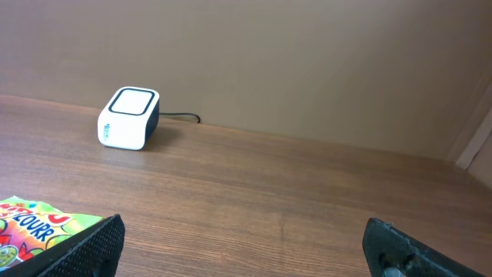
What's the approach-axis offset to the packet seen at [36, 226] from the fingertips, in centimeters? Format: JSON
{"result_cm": 11.7}

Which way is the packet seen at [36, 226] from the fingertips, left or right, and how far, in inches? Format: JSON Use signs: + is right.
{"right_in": -8.3}

